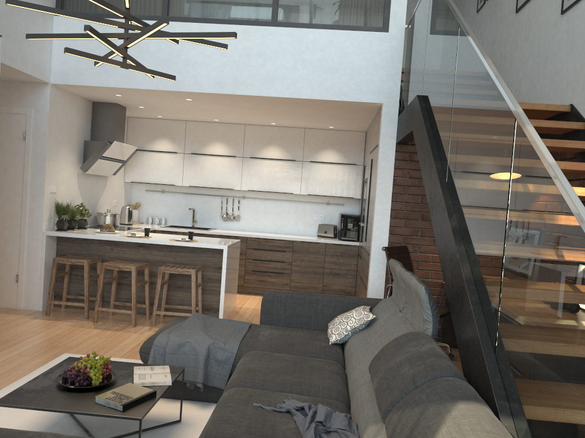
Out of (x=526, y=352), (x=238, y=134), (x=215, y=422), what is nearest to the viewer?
(x=526, y=352)

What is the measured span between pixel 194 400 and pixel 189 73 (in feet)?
10.8

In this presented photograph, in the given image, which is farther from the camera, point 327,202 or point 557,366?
point 327,202

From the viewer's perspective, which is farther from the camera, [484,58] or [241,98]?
[241,98]

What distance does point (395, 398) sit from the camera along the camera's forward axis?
6.35 ft

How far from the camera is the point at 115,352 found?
4.21 metres

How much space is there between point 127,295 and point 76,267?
65 cm

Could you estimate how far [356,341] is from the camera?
3.31m

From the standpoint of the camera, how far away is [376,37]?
5051 mm

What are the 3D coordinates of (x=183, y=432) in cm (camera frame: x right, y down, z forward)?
(-62, 121, 286)

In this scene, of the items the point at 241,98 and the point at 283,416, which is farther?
the point at 241,98

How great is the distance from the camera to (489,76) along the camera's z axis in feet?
7.57

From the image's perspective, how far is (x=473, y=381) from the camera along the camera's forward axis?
6.82 ft

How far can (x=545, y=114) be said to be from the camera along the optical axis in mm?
4127

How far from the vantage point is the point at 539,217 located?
166 cm

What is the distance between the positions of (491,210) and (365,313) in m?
1.57

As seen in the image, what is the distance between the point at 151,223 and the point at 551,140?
5733mm

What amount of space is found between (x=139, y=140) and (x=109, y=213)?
1.43m

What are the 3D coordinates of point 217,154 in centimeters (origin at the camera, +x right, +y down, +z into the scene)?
(-108, -93, 729)

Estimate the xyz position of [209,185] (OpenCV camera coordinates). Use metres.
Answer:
(-1.19, -0.49, 7.32)

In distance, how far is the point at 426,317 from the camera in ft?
8.40

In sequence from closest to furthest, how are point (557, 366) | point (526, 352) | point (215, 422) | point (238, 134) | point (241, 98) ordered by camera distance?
point (557, 366) < point (526, 352) < point (215, 422) < point (241, 98) < point (238, 134)

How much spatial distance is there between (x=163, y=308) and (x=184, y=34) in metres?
3.53
